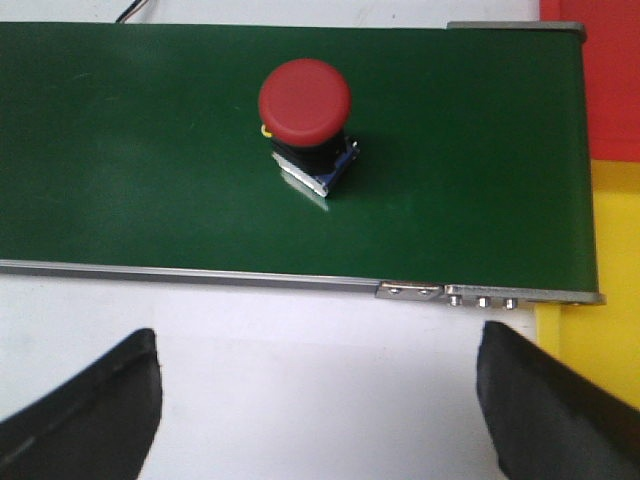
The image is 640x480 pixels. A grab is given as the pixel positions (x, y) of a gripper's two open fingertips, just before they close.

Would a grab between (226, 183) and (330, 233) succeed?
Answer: No

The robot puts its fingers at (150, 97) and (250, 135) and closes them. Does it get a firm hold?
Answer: No

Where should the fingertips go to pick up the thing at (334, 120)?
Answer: [[244, 139], [373, 118]]

